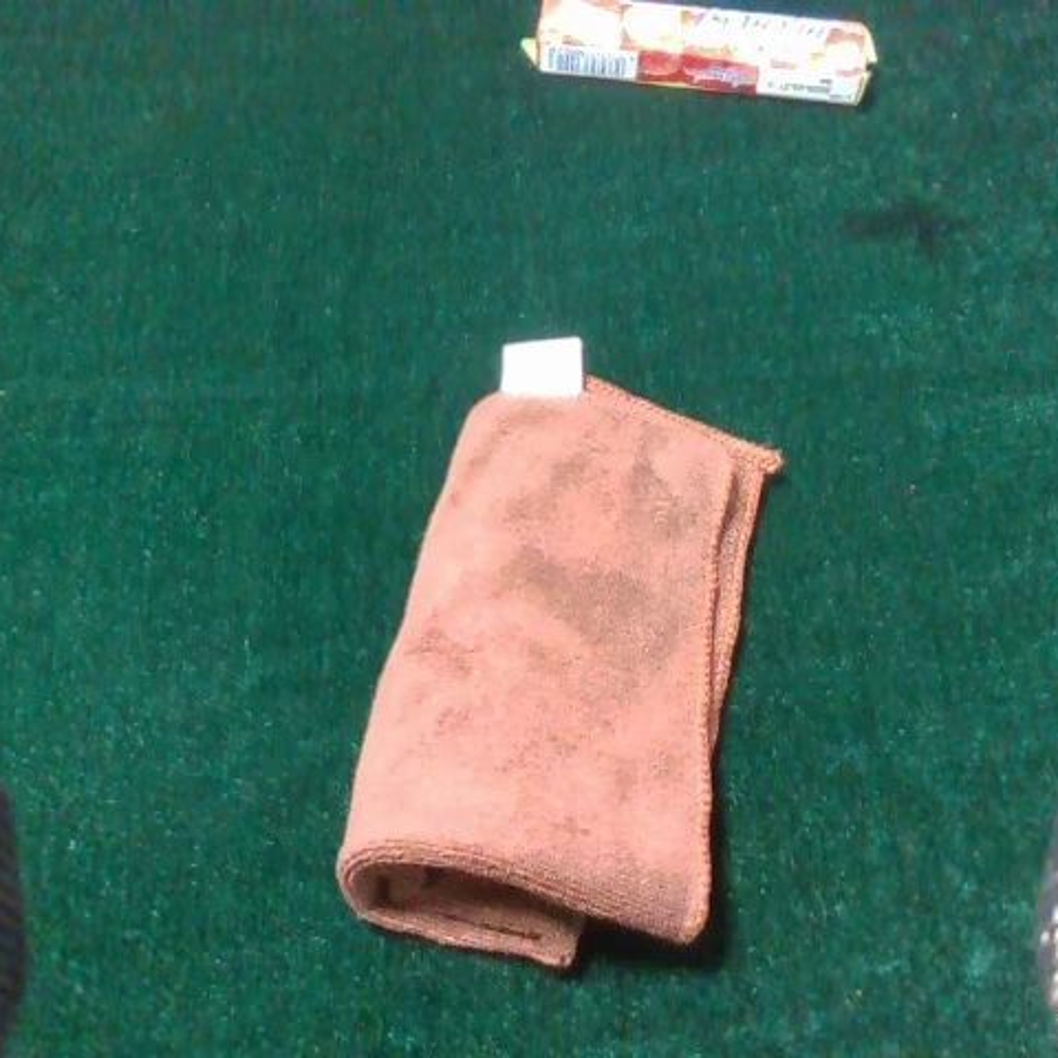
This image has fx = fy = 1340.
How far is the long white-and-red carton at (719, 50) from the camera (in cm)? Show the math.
Physical size ≈ 13.2 cm
Edge pixels: (535, 32), (875, 66)
Size in the image = sqrt((875 - 535)^2 + (66 - 32)^2) = 342 px
Depth = focal length * physical size / size in the image = 1340 * 13.2 / 342 = 51.7 cm
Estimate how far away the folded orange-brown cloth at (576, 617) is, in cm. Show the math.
Physical size ≈ 17.5 cm
Edge pixels: (509, 955), (622, 391)
Size in the image = sqrt((622 - 509)^2 + (955 - 391)^2) = 575 px
Depth = focal length * physical size / size in the image = 1340 * 17.5 / 575 = 40.8 cm
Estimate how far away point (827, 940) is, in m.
0.361
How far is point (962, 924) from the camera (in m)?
0.363
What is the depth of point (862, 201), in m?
0.503
